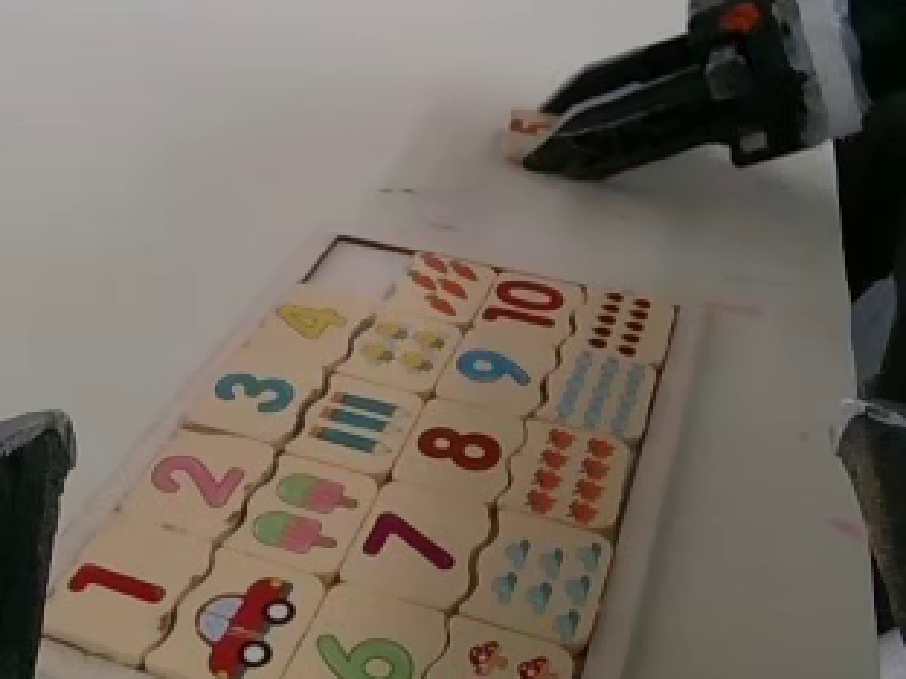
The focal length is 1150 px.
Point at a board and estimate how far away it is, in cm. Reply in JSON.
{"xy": [399, 512], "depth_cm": 27.6}
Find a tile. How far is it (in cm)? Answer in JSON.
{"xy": [529, 132], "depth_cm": 45.7}
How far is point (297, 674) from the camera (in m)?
0.24
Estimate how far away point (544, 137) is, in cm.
44.2
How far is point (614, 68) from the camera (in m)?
0.43
